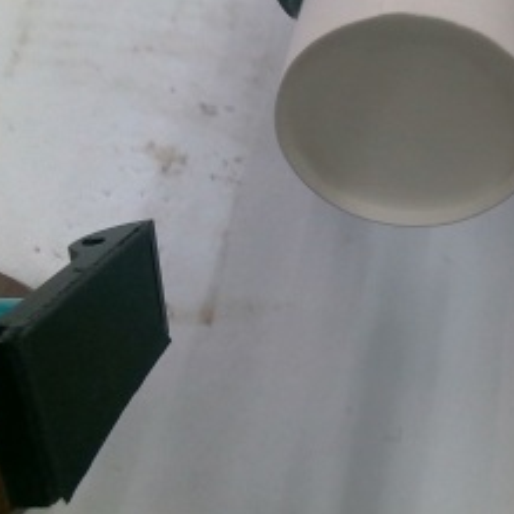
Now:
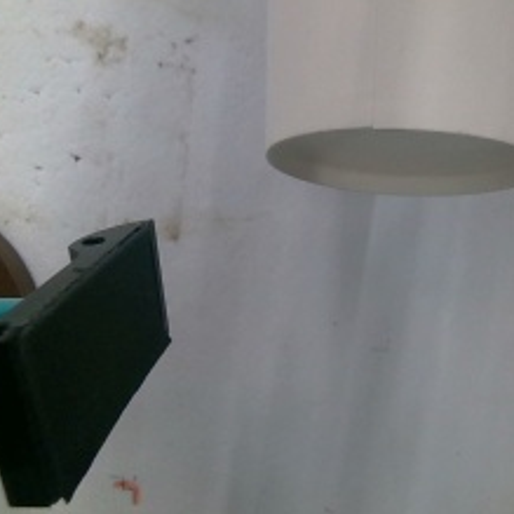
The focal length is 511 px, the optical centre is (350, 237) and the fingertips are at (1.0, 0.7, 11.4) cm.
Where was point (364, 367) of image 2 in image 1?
[377, 454]
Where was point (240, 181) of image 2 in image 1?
[271, 274]
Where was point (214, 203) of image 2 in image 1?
[247, 292]
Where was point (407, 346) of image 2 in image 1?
[419, 435]
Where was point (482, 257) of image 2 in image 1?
[490, 353]
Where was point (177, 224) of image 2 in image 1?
[211, 309]
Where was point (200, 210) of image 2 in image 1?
[234, 297]
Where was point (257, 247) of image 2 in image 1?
[281, 333]
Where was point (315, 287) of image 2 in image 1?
[334, 373]
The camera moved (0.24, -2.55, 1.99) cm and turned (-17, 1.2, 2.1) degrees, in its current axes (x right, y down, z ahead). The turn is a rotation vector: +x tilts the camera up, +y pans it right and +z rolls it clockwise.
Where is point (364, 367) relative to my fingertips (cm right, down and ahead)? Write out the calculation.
In image 1: (377, 454)
Lens distortion: small
Corrected for the turn = (377, 454) rotated by (17, -1.2, -2.1) degrees = (369, 290)
Disparity in y = 290 − 367 = -77 px
Pixels from centre = 290 − 237 = 53 px
Depth = (focal length × move down − pixels from centre × move ahead) ÷ disparity = (511 × (-2.55) − 53 × 1.99) ÷ (-77) = (-1303.05 − 105.47) ÷ (-77) = -1408.52 ÷ (-77) = 18.3 cm
Right of the camera = (x − centre x) × depth ÷ focal length = (364 − 350) × 18.3 ÷ 511 = 0.5 cm
Down from the camera = (y − centre y) × depth ÷ focal length = (367 − 237) × 18.3 ÷ 511 = 4.7 cm
Offset = (right, down, depth) − fingertips = (0.5, 4.7, 18.3) − (1.0, 0.7, 11.4) = (-0.5, 4.0, 6.9) cm
Would closing now pinch that exact spot? no
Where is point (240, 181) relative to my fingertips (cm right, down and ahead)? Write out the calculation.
In image 1: (271, 274)
Lens distortion: small
Corrected for the turn = (271, 274) rotated by (17, -1.2, -2.1) degrees = (257, 123)
Disparity in y = 123 − 181 = -58 px
Pixels from centre = 123 − 237 = -114 px
Depth = (focal length × move down − pixels from centre × move ahead) ÷ disparity = (511 × (-2.55) − (-114) × 1.99) ÷ (-58) = (-1303.05 − (-226.86)) ÷ (-58) = -1076.19 ÷ (-58) = 18.6 cm
Right of the camera = (x − centre x) × depth ÷ focal length = (240 − 350) × 18.6 ÷ 511 = -4.0 cm
Down from the camera = (y − centre y) × depth ÷ focal length = (181 − 237) × 18.6 ÷ 511 = -2.0 cm
Offset = (right, down, depth) − fingertips = (-4.0, -2.0, 18.6) − (1.0, 0.7, 11.4) = (-5.0, -2.7, 7.2) cm
Would closing now pinch that exact spot? no
